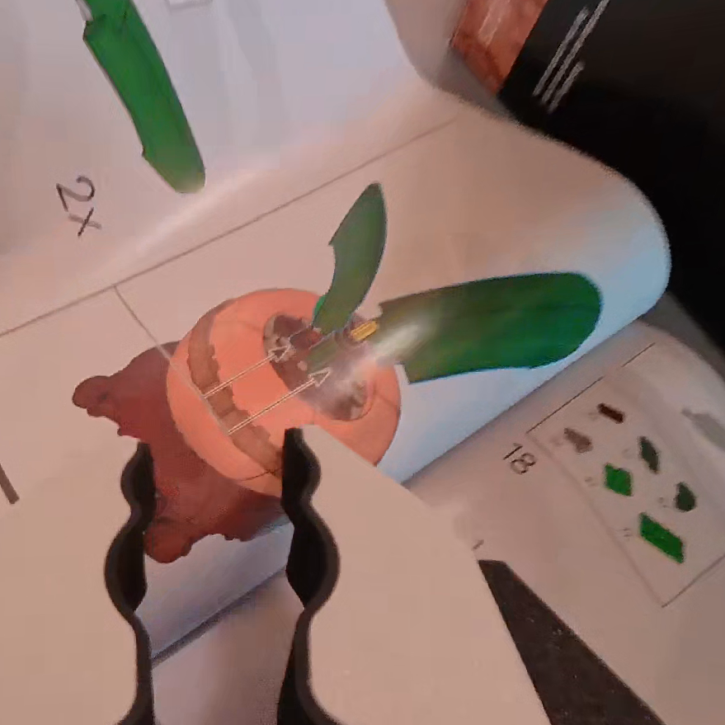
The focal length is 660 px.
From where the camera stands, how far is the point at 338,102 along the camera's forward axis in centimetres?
22.1

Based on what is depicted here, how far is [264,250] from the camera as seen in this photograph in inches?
7.45

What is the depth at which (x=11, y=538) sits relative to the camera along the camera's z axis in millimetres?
85

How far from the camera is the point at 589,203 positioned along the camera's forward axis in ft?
0.672

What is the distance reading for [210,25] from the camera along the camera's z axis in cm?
19.3

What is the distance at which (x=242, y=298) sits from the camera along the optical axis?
0.179m
